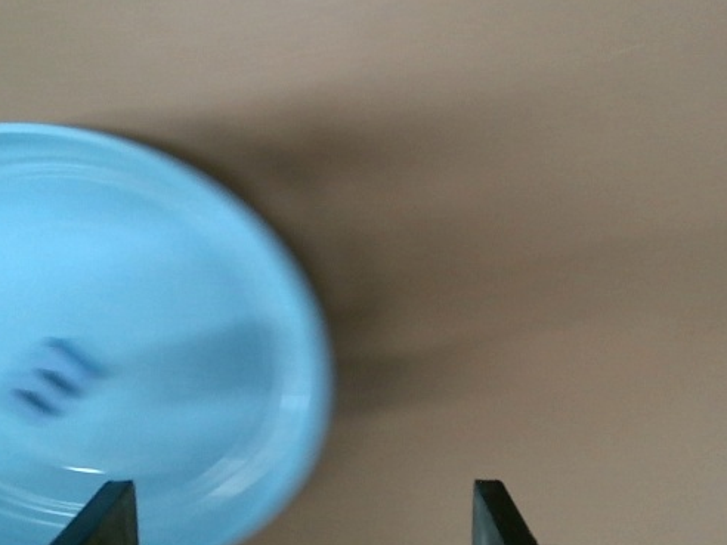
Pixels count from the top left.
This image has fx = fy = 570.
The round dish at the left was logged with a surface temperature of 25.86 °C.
Roughly how far is the spot at (268, 341) from the blue plate at (296, 358) in the actual scene? Report lengths in meters. Number only.

0.013

I need the actual distance from the spot at (634, 240) to the spot at (476, 126), not the on-screen one. Report lengths in meters. Number only.

0.084

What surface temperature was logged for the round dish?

25.86 °C

Is the gap between the camera and the blue plate at (296, 358) smaller than 0.4 meters?

yes

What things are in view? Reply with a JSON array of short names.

["blue plate", "small striped object", "brown surface", "gripper fingers"]

How far into the scene is the spot at (139, 499), counting from the camera? Report lengths in meters. Number only.

0.251

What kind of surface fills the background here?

It is a plain, smooth-looking brown or tan surface with soft shadows on it.

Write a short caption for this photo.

Blurry wrist-camera view of a blue plate

